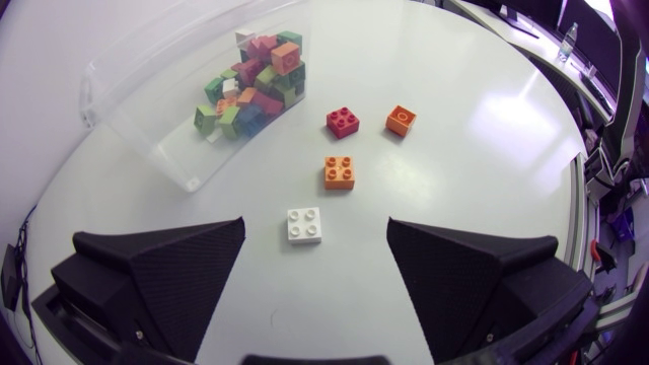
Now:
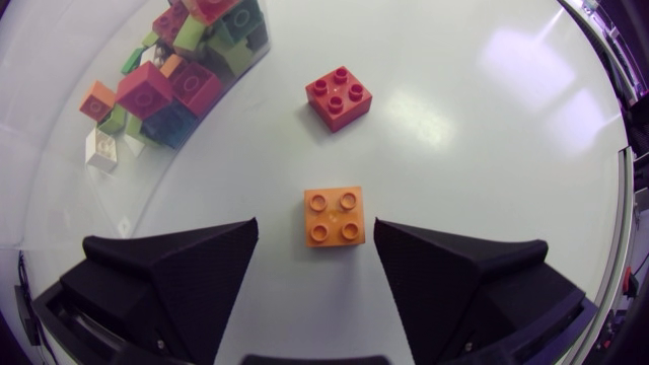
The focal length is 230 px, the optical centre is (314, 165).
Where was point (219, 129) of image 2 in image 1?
[275, 133]
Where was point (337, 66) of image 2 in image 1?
[342, 106]
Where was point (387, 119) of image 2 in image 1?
[367, 134]
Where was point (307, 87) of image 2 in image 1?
[327, 115]
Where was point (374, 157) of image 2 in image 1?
[360, 151]
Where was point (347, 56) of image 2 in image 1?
[347, 103]
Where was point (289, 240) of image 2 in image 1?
[313, 187]
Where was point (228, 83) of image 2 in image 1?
[281, 110]
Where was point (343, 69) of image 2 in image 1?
[345, 108]
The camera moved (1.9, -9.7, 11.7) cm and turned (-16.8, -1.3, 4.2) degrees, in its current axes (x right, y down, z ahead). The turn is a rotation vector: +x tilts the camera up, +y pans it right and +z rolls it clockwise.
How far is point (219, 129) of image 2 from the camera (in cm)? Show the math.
Match in image 1: (275, 133)
Lens distortion: too large to triangulate
Depth: about 16.2 cm
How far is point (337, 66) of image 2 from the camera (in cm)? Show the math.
Match in image 1: (342, 106)
Lens distortion: too large to triangulate
Depth: about 16.8 cm
